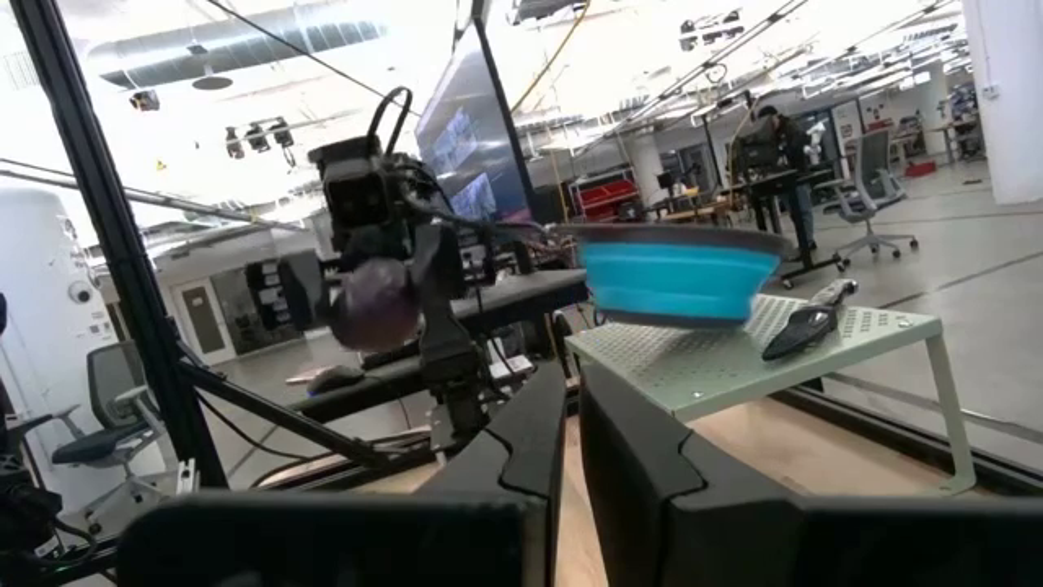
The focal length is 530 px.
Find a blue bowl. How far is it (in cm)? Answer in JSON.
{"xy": [675, 276], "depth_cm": 42.4}
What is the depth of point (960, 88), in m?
4.562
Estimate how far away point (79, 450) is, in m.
3.294
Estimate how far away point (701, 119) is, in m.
4.596
